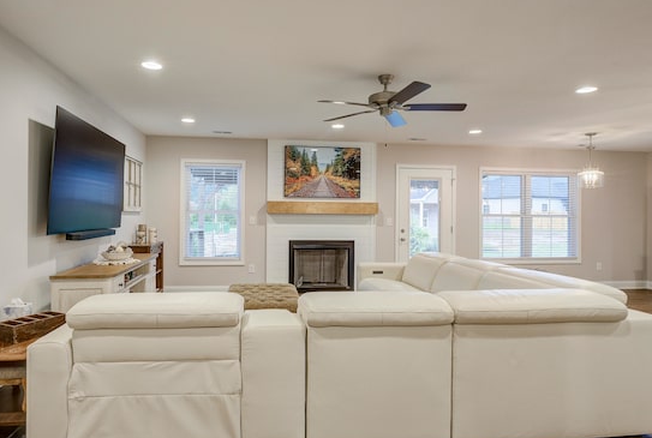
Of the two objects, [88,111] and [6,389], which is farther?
[88,111]

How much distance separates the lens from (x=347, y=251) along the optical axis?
6582 mm

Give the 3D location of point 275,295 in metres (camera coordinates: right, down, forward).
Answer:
(-0.44, 0.68, 3.78)

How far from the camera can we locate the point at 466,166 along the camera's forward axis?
22.8ft

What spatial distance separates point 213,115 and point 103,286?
97.1 inches

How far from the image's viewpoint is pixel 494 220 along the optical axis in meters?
7.06

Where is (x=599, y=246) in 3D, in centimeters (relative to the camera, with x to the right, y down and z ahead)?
(460, 47, 723)

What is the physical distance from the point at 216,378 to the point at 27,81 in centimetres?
256

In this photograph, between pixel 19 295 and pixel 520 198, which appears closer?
pixel 19 295

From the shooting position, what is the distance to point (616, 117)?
15.9 ft

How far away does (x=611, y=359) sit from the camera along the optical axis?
211 cm

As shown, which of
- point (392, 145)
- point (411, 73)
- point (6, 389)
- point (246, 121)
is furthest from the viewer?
point (392, 145)

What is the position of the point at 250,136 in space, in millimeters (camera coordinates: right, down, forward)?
(-1083, -1184, 6177)

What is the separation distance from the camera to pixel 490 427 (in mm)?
2030

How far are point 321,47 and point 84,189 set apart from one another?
225 cm

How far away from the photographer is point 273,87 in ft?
12.7

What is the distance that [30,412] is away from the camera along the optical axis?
69.0 inches

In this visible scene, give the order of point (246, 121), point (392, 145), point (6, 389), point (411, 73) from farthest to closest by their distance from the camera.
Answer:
1. point (392, 145)
2. point (246, 121)
3. point (411, 73)
4. point (6, 389)

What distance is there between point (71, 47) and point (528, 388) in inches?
140

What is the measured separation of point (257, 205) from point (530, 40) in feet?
14.5

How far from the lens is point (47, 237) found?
327cm

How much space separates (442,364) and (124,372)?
141 centimetres

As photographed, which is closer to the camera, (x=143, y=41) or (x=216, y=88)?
(x=143, y=41)
